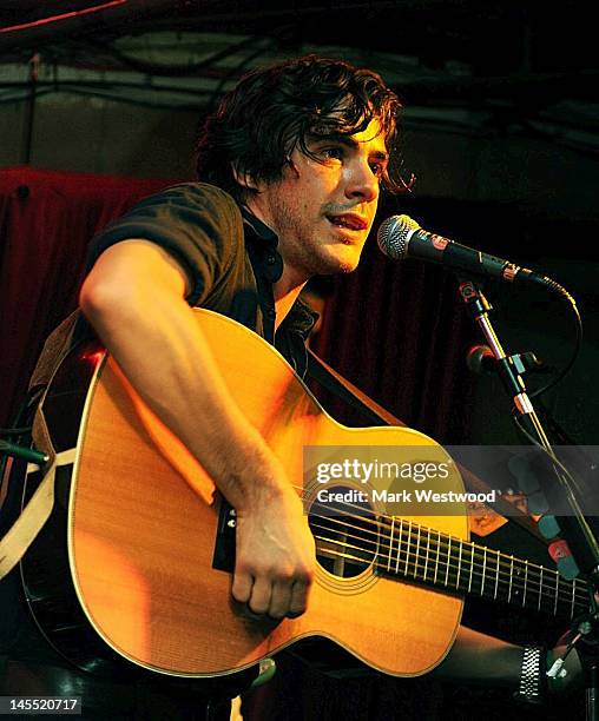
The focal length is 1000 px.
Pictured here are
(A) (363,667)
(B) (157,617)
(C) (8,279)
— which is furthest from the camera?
(C) (8,279)

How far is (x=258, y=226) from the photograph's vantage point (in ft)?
7.48

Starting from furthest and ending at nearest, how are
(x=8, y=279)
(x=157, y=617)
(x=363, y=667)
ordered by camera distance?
1. (x=8, y=279)
2. (x=363, y=667)
3. (x=157, y=617)

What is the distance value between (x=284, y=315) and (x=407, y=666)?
877mm

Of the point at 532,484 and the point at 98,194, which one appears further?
the point at 98,194

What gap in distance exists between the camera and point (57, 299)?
4336 mm

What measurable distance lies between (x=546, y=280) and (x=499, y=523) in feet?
2.56

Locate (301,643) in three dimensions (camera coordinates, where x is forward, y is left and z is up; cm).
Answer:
(204, 0, -58)

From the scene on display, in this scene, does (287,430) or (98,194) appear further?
(98,194)

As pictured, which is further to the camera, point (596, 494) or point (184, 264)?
point (596, 494)

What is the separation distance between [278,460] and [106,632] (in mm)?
503

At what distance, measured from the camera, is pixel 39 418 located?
180 cm

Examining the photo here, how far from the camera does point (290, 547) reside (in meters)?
1.83

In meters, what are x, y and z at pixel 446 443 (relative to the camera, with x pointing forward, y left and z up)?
(4.19, -0.61, -0.35)

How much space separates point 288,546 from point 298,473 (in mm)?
255

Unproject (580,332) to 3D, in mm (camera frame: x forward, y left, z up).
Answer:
(2102, -590, 58)

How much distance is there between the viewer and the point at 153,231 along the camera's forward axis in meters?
1.75

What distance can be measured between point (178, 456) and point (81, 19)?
247cm

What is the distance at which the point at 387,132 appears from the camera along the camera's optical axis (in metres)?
2.54

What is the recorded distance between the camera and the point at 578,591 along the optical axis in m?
2.58

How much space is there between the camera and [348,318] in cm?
436

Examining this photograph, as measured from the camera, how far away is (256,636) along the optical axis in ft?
6.24

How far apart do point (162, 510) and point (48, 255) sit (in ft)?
9.19
